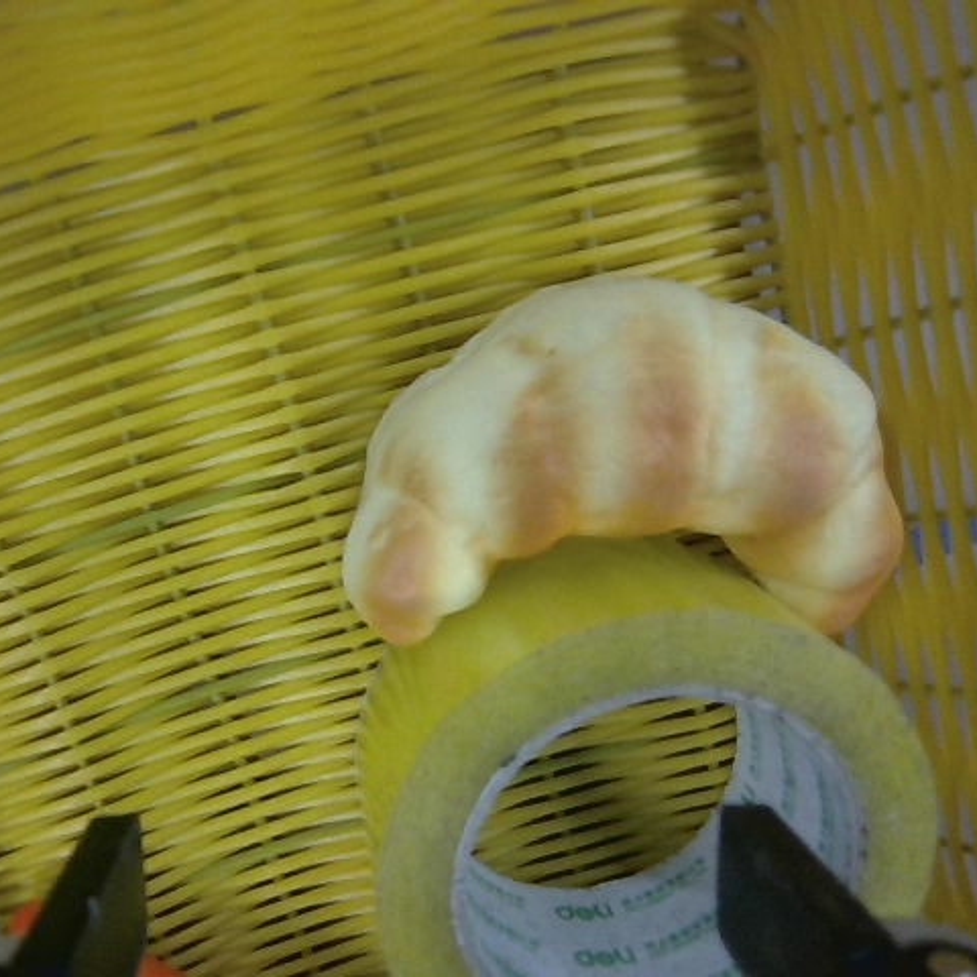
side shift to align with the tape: right: 3.0 centimetres
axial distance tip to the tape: 1.0 centimetres
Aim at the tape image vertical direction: up
